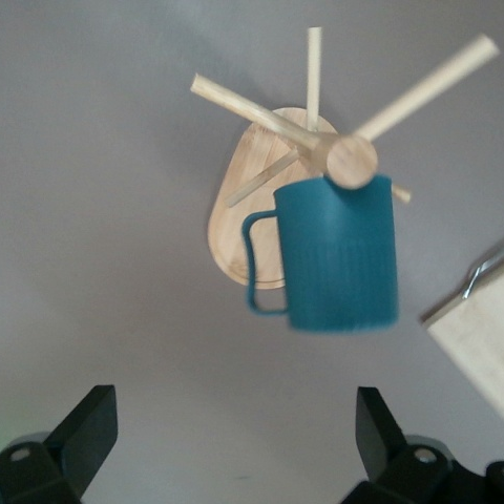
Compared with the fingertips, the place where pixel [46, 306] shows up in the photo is higher.
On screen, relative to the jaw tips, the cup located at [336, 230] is higher.
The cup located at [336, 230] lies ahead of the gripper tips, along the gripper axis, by 86 millimeters.
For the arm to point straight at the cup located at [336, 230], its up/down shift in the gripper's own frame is 70 millimeters up.
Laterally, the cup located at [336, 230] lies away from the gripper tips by 55 millimeters right.
